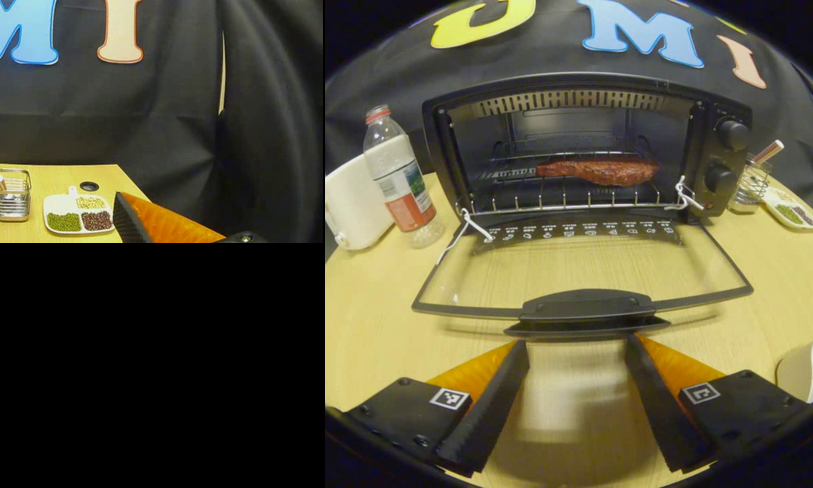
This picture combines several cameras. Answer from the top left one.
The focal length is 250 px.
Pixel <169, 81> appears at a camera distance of 0.86 m.
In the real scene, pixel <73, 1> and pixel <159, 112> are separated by 0.50 m, point to point.
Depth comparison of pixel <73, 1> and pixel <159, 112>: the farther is pixel <159, 112>.
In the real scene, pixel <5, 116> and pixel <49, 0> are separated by 0.42 m, point to point.
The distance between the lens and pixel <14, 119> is 0.62 m.
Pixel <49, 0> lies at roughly 0.59 m from the camera.
